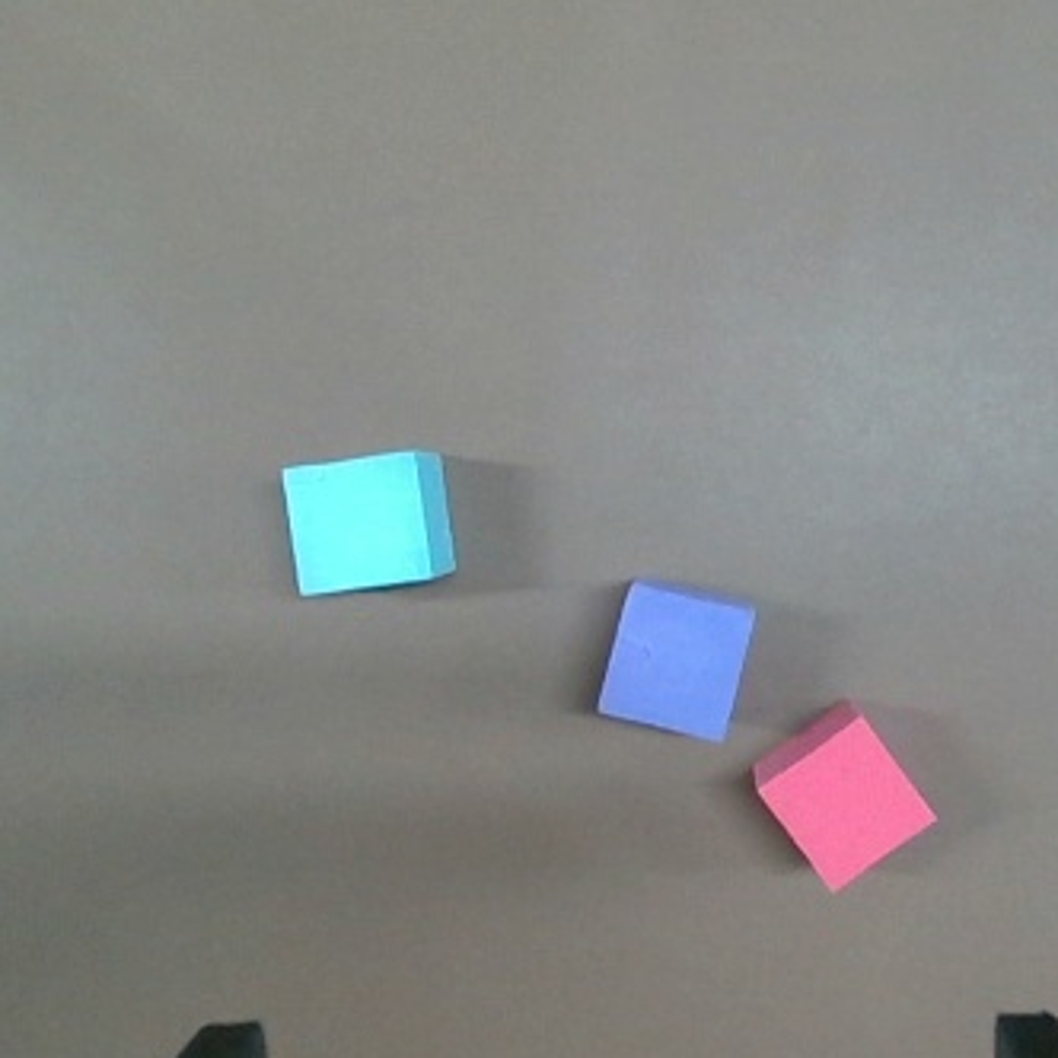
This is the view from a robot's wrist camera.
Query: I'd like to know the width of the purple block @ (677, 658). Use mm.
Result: 60 millimetres.
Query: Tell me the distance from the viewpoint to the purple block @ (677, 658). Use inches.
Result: 22.0 inches.
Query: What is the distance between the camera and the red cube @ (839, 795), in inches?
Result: 22.3 inches.
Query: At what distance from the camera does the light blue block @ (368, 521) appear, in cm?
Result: 55.6 centimetres.
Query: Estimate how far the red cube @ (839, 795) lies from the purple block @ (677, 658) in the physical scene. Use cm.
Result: 9.8 centimetres.
